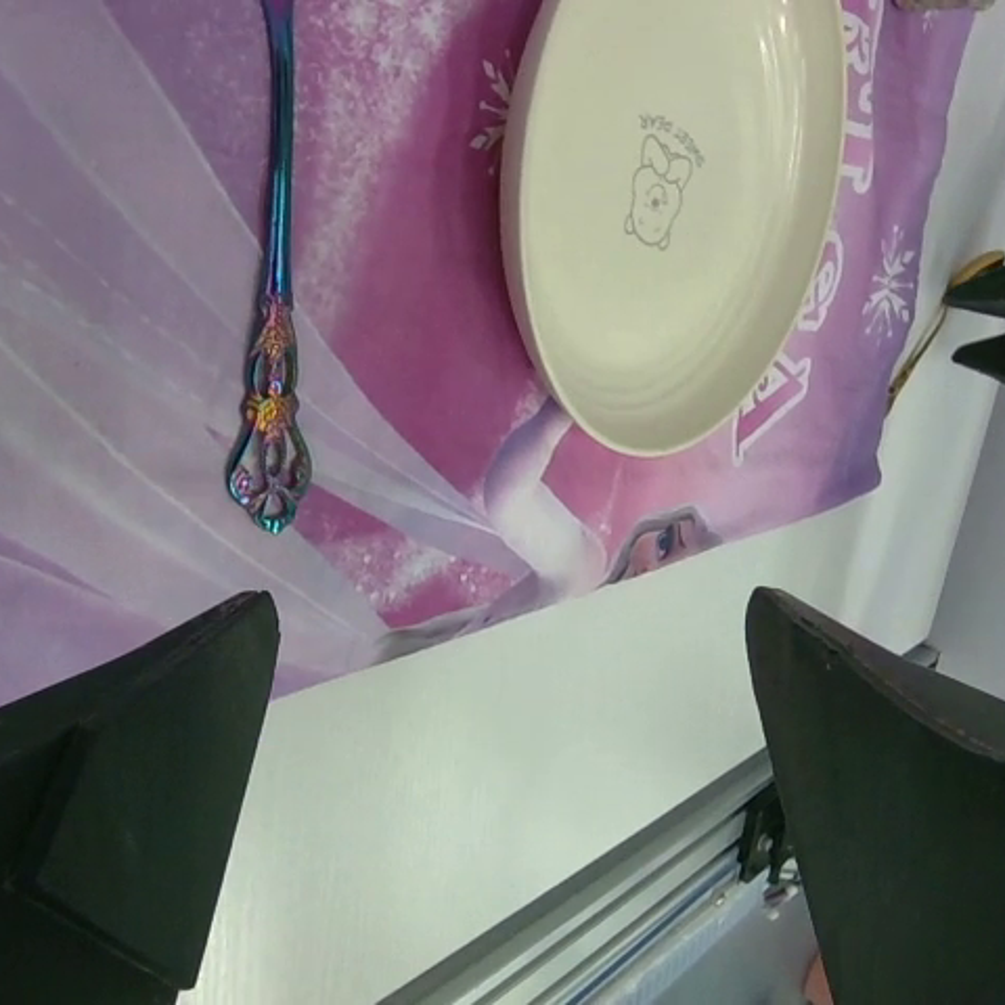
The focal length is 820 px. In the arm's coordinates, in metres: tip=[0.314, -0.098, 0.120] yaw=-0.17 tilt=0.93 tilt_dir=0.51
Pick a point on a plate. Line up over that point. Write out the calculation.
Plate: pixel (675, 130)
Going straight down, the gripper lands at: (233, 487)
Error right in the image ≈ 0.183 m
Error up in the image ≈ 0.096 m
Image right, in the arm's axes = (cos(yaw), sin(yaw)) = (cos(-0.17), sin(-0.17)) = (0.986, -0.169)
Image up, in the arm's axes = (-sin(yaw), cos(yaw)) = (0.169, 0.986)
Move = error right * image right + error up * image up = 0.183 * (0.986, -0.169) + 0.096 * (0.169, 0.986) = (0.197, 0.064) m
New position = tip + move = (0.314, -0.098) + (0.197, 0.064) = (0.511, -0.034) m
Distance to move = sqrt(0.197^2 + 0.064^2) = 0.207 m
Lined up before moving (within 0.02 m)? 0.207 >= 0.02, so no
